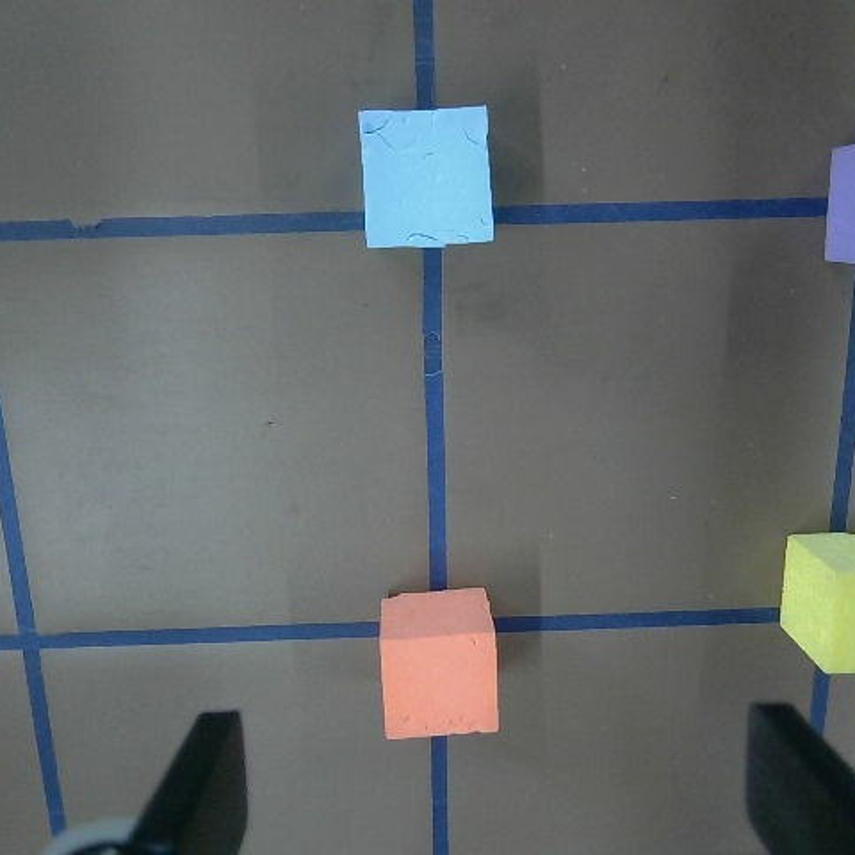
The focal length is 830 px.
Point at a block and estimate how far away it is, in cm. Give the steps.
Position in the image: (428, 195)
Opposite edges: (422, 111), (429, 247)
Size in the image = sqrt((429 - 422)^2 + (247 - 111)^2) = 136 px
Physical size: about 6.0 cm
Distance from the camera = focal length * physical size / size in the image = 830 * 6.0 / 136 = 36.6 cm
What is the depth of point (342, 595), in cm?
48.1
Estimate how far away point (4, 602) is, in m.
0.475
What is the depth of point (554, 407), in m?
0.461
